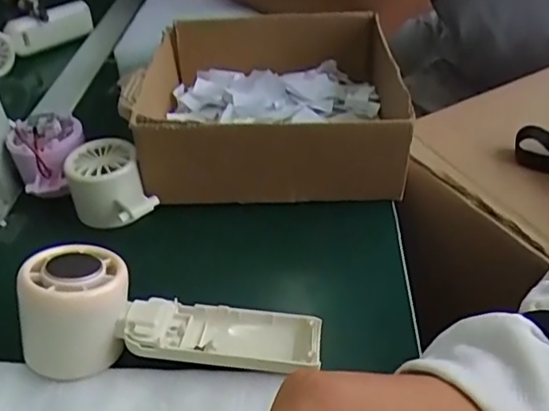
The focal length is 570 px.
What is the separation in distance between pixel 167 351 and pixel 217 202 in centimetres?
15.2

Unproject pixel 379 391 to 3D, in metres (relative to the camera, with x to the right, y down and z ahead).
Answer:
(0.039, 0.068, 0.209)

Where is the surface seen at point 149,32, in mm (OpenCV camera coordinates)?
(-120, -166, 544)

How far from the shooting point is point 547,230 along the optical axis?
430mm

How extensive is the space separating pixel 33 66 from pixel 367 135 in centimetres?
48.1

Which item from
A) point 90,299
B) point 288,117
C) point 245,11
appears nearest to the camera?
point 90,299

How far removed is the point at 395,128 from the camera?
1.268ft

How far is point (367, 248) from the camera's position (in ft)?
1.569

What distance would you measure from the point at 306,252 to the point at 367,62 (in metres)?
0.193

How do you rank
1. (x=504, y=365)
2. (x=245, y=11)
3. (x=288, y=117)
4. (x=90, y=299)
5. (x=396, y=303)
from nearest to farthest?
(x=504, y=365) < (x=90, y=299) < (x=288, y=117) < (x=396, y=303) < (x=245, y=11)

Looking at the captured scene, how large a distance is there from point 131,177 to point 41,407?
6.68 inches

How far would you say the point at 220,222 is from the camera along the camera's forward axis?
449mm

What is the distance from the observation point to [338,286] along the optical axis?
0.506m

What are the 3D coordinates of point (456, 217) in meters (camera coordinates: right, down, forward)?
(0.143, 0.009, 0.447)

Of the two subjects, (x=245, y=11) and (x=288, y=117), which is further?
(x=245, y=11)

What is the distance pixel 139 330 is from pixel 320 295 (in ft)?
0.768

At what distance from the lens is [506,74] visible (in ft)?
2.709

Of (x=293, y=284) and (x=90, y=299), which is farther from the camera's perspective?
(x=293, y=284)

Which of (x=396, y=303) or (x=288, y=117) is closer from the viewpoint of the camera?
(x=288, y=117)

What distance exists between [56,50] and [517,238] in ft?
1.882

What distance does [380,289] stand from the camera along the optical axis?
20.07 inches

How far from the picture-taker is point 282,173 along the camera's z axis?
0.414 m

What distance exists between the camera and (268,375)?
12.06 inches
